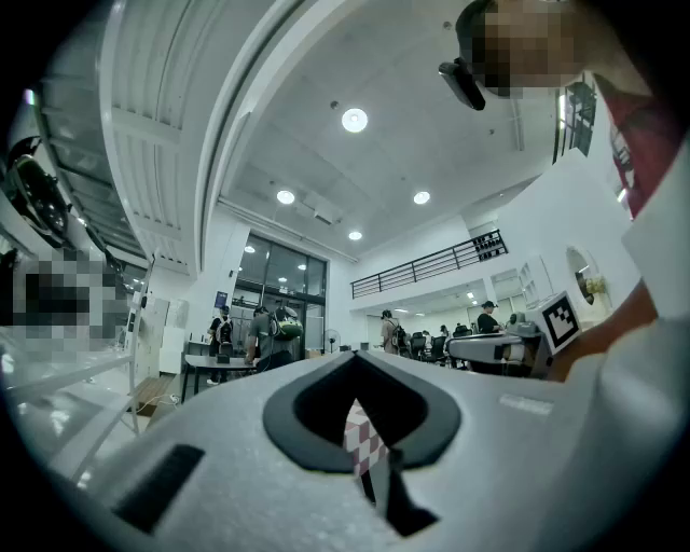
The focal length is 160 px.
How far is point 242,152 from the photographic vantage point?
9.620 feet

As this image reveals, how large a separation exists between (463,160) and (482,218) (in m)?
2.90

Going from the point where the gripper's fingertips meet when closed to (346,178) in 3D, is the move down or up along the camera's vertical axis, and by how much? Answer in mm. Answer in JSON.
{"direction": "up", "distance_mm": 3052}

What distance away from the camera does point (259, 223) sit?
4.96 meters

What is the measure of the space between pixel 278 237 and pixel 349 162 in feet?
11.48

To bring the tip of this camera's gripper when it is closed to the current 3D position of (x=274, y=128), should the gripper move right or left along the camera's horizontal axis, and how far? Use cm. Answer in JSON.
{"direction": "left", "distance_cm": 192.7}

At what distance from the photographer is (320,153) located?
395.5 cm

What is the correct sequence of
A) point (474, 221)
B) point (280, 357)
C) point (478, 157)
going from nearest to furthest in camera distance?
point (280, 357)
point (478, 157)
point (474, 221)

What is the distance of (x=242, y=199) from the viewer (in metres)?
4.73

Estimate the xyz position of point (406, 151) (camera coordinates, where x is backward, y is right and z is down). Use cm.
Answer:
(-383.6, 161.3, -344.5)

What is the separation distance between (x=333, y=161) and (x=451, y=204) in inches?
176.90

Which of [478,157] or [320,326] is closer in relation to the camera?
[478,157]

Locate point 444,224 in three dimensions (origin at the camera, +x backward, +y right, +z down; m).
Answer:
(-5.471, 3.553, -1.811)

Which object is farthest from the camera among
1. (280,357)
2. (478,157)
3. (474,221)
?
(474,221)

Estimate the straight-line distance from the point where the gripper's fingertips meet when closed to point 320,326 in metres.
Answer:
6.55

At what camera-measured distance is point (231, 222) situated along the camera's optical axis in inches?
175.64

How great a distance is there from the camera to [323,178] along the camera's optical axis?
4.71 meters

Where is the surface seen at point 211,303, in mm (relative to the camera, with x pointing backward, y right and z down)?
(-3517, -3654, 810)

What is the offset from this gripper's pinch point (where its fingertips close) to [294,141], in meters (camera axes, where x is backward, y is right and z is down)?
(-3.438, -1.484, -3.585)

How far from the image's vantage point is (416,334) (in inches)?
169.79

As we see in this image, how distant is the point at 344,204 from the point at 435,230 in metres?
3.56

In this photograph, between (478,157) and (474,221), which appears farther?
(474,221)

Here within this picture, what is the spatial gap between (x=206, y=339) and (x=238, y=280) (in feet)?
6.32

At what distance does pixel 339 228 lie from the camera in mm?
6690

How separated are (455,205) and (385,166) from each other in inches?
126.01

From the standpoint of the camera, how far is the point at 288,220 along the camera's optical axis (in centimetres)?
582.3

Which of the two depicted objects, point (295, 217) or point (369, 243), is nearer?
point (295, 217)
